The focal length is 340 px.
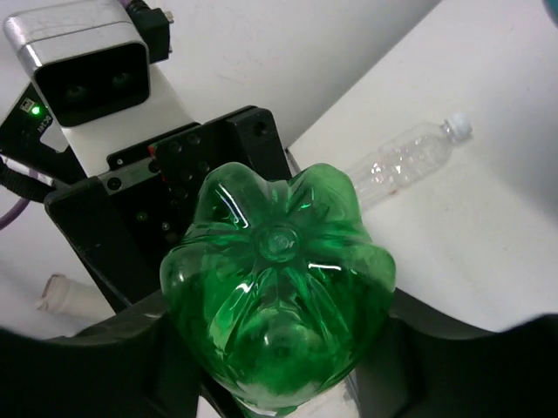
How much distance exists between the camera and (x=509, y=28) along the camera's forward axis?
1.641 feet

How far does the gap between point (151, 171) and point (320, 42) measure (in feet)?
2.257

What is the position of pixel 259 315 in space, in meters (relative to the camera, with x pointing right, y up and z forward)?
(-0.006, -0.025, 0.081)

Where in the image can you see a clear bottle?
[401, 160]

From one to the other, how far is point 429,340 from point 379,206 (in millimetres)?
465

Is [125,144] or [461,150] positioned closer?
[125,144]

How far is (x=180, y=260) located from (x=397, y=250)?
416 mm

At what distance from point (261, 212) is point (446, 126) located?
1.584 ft

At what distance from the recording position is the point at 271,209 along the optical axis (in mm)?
95

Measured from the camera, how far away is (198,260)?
0.088 m

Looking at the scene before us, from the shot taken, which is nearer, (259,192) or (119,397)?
(119,397)

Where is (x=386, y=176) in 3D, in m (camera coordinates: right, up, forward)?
(0.158, 0.054, 0.524)

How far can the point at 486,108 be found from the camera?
18.34 inches

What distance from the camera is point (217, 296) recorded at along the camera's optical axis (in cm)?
8.4

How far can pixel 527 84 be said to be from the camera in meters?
0.443

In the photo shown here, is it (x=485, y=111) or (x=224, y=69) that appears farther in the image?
(x=224, y=69)

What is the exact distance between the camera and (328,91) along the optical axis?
809 mm

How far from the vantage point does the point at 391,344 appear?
3.36 inches
